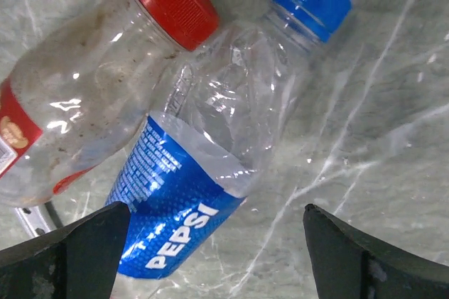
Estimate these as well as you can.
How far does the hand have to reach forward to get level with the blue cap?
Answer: About 0.039 meters
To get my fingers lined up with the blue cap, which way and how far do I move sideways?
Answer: 0.041 meters right
